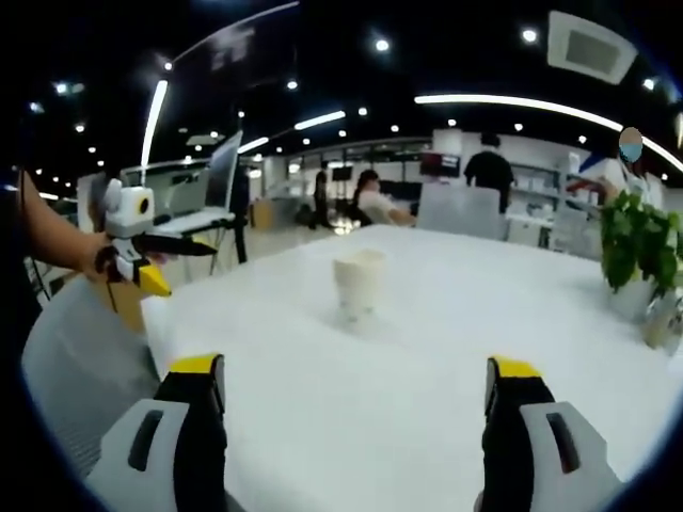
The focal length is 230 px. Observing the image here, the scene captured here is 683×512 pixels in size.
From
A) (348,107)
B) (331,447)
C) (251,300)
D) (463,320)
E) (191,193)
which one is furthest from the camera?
(191,193)

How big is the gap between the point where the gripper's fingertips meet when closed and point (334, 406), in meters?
0.120

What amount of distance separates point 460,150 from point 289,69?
5066mm

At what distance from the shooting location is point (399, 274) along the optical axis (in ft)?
1.791

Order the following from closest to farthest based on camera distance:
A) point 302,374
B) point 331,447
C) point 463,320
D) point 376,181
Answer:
point 331,447 → point 302,374 → point 463,320 → point 376,181

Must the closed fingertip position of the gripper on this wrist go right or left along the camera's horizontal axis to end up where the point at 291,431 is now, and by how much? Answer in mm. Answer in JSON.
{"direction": "left", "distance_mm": 67}

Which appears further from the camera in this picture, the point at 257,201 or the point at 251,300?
the point at 257,201

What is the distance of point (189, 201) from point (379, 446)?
253.39 inches

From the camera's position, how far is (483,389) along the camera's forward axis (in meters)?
0.194

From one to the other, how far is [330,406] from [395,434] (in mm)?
72

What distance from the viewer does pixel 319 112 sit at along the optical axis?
13.613 feet

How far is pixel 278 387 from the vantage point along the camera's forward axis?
0.706 feet

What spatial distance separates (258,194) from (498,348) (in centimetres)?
575.6

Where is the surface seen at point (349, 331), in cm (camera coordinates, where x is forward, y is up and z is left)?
(32.8, -10.8, 0.3)

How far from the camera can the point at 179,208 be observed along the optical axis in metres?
4.530

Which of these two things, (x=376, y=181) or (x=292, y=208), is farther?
(x=292, y=208)

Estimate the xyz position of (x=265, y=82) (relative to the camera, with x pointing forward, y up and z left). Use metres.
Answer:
(0.447, 0.488, 0.238)

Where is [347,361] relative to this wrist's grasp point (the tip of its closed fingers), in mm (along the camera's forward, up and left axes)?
(137, -73, 17)

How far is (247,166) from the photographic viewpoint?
4874 mm

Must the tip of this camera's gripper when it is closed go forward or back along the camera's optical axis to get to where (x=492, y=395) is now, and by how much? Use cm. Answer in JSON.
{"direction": "back", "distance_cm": 5.6}

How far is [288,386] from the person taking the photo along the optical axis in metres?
0.219

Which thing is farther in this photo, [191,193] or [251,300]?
[191,193]

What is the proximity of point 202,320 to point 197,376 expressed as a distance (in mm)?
340

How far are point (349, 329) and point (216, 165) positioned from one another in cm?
72.8

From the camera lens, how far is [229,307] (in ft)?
1.260

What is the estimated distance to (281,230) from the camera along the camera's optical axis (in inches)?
200.73

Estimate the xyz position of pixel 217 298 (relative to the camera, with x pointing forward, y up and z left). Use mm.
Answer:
(417, -83, 287)
